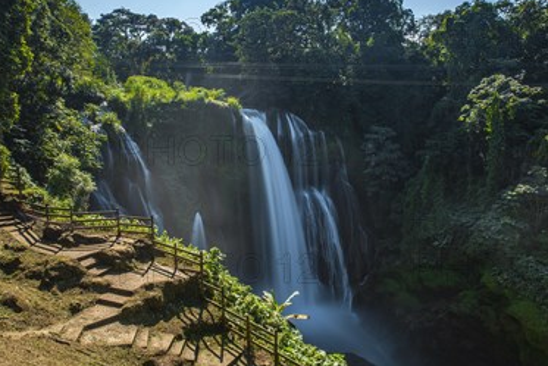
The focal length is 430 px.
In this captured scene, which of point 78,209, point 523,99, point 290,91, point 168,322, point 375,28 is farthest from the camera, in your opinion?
point 375,28

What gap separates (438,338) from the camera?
1923 centimetres

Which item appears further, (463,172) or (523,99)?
(463,172)

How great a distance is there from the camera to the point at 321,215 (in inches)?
986

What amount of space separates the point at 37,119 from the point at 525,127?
71.6 ft

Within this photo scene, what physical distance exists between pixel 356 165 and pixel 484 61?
10012 mm

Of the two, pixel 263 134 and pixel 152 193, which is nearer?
pixel 152 193

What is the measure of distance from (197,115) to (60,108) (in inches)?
307

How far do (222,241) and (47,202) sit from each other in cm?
1032

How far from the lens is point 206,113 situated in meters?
24.4

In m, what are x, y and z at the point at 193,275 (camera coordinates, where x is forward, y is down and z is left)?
(10.19, 2.22, 1.94)

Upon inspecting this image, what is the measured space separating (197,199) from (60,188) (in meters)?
8.53

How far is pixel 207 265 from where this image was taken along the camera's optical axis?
1051 cm

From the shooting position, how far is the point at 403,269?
76.2 feet

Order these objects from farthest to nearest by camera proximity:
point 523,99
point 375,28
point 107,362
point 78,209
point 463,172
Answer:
point 375,28
point 463,172
point 523,99
point 78,209
point 107,362

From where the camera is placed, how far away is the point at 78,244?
11544mm

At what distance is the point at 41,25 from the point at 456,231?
19838 millimetres

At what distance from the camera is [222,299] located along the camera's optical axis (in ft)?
30.1

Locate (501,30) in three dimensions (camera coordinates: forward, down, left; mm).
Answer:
(27830, -9687, -14433)

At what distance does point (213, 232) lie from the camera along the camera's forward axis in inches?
918

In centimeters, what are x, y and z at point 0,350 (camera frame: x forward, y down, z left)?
(586, 234, 382)

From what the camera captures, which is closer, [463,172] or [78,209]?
[78,209]

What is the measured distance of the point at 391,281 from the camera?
23.4 metres
